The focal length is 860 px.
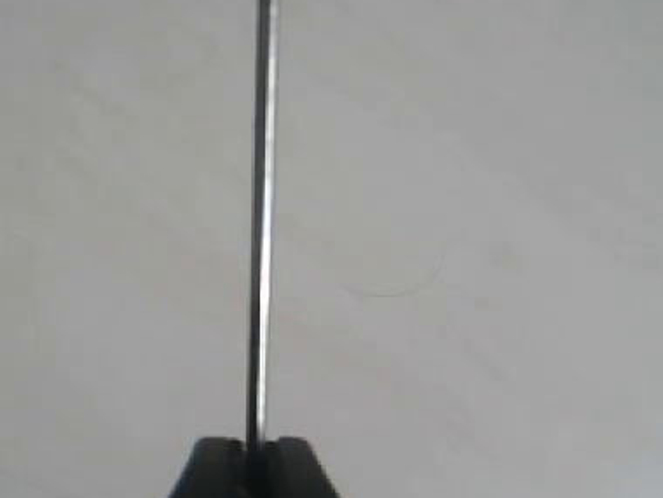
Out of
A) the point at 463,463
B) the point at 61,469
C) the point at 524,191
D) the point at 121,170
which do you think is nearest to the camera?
the point at 61,469

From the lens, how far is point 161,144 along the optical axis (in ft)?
1.057

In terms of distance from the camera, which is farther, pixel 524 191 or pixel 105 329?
pixel 524 191

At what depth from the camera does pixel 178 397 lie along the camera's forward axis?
12.26 inches

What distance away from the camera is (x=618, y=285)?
1.215 ft

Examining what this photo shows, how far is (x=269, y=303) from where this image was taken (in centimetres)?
32.3

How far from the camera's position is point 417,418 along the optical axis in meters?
0.337

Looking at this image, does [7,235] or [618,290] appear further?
[618,290]

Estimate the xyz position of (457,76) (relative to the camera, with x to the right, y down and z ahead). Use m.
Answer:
(0.051, -0.071, 0.362)

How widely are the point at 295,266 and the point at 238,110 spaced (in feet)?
0.211

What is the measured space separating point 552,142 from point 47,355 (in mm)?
221

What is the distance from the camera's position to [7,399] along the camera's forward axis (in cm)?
29.4

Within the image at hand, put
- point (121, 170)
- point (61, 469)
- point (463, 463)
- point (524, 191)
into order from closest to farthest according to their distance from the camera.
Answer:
point (61, 469), point (121, 170), point (463, 463), point (524, 191)

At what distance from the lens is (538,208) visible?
14.34 inches

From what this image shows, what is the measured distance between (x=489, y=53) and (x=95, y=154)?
0.168 meters

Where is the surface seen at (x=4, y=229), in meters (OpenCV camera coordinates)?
(-0.118, -0.007, 0.301)

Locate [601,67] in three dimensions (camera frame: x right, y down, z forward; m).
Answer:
(0.113, -0.077, 0.382)

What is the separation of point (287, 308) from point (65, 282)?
8.3cm

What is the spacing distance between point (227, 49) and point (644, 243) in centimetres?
19.1

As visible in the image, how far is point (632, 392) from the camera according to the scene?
366 mm

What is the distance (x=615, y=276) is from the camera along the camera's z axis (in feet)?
1.215

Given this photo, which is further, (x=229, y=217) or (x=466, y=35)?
(x=466, y=35)

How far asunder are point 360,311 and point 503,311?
60 millimetres
